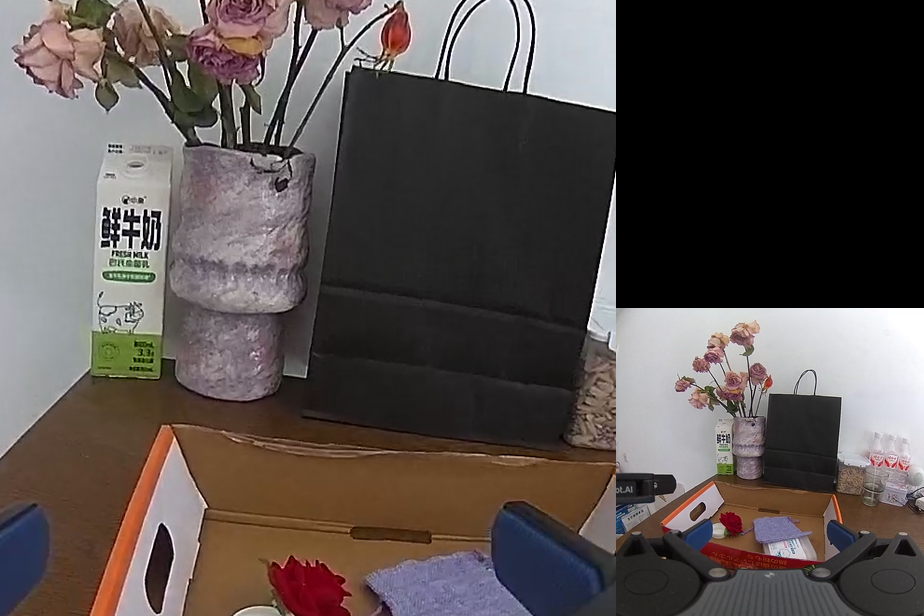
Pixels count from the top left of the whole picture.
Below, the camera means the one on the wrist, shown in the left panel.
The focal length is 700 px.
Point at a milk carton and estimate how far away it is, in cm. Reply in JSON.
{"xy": [133, 262], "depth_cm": 66.8}
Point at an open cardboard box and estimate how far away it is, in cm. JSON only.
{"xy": [175, 486], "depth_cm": 43.1}
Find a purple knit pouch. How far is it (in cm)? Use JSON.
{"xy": [449, 603], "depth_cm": 39.9}
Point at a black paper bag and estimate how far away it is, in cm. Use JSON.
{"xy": [463, 262], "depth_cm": 61.1}
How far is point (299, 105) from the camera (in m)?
0.672
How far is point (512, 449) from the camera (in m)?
0.637
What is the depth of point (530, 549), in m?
0.119
